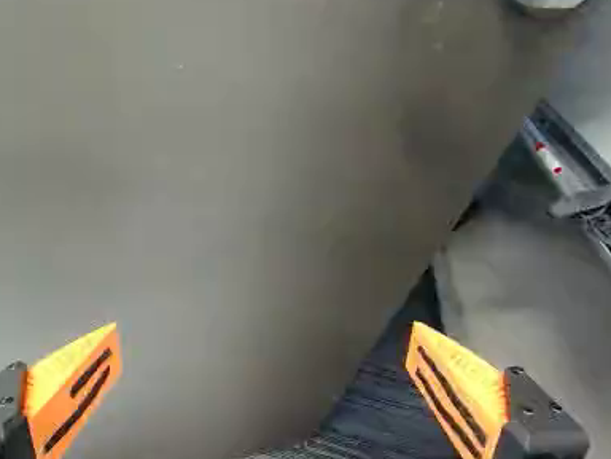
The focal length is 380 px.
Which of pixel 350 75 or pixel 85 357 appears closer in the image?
pixel 85 357

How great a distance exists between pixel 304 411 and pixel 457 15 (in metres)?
0.684

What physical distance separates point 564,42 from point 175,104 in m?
0.323

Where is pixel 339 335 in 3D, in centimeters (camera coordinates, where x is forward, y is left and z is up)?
(57.0, -4.8, -16.0)

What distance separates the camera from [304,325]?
1.710 feet

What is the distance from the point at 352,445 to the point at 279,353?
555 millimetres

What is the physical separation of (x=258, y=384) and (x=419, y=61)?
0.510m

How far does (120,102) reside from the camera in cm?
26.3

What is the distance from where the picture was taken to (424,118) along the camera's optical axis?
351mm

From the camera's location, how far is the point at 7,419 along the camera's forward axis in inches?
3.96

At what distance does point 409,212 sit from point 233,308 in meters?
0.229

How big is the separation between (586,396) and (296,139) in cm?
80.3

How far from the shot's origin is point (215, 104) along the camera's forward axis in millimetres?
286

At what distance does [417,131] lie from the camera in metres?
0.358

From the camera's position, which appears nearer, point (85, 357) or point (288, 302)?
point (85, 357)

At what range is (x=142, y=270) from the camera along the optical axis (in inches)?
14.36

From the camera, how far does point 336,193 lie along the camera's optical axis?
0.376 meters

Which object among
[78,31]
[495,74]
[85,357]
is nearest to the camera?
[85,357]

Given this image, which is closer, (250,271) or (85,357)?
(85,357)

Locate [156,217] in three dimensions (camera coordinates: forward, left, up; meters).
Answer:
(0.332, 0.137, 0.011)

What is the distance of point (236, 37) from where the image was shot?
10.39 inches

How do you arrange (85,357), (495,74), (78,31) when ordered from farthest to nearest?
(495,74)
(78,31)
(85,357)

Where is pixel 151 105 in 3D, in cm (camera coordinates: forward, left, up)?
(27.2, 11.5, 9.1)
